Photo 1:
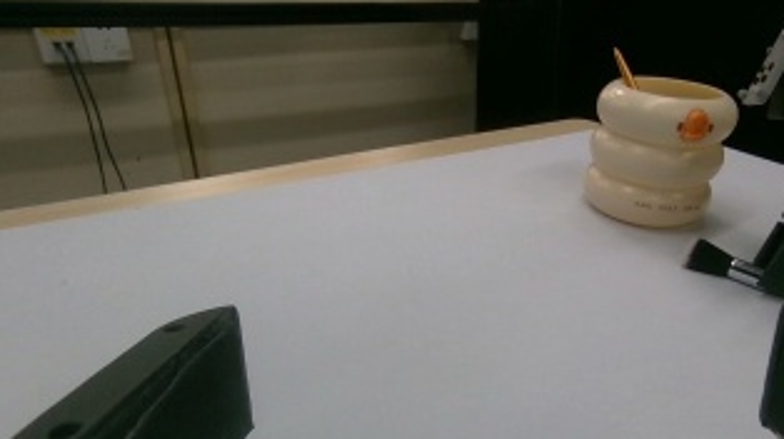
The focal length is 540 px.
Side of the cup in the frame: right.
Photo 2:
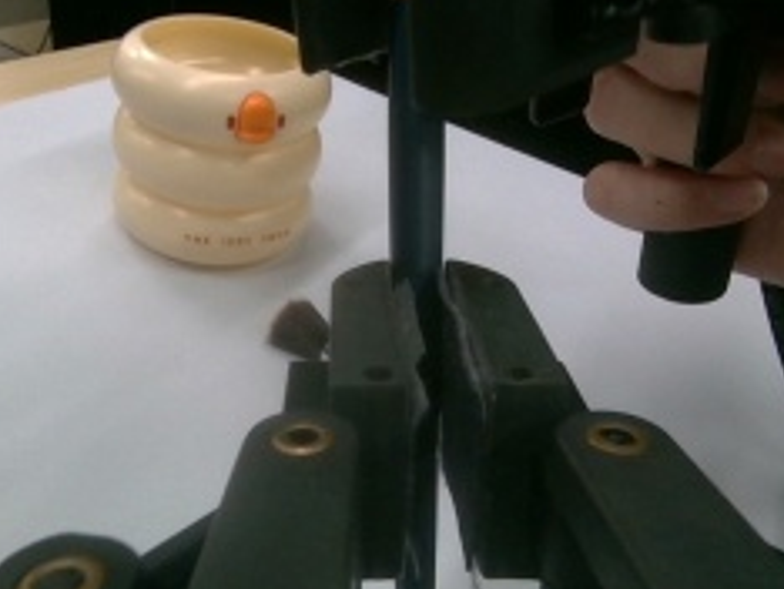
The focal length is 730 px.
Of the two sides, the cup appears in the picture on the left.
